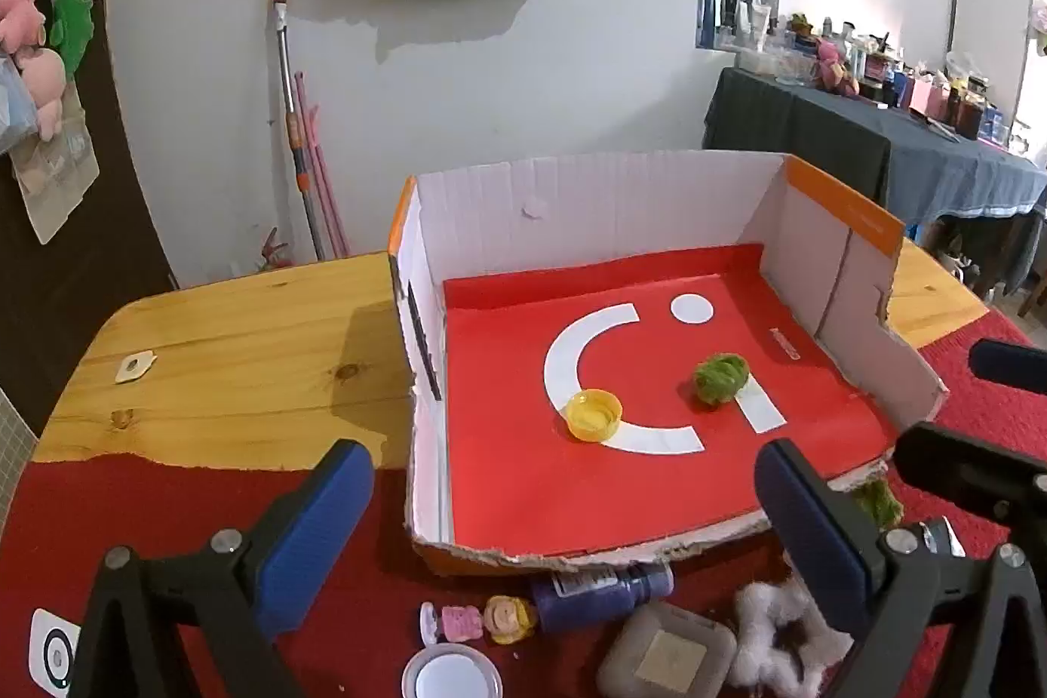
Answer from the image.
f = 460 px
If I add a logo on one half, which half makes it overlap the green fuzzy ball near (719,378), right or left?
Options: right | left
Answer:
right
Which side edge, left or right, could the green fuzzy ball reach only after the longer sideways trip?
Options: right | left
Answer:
left
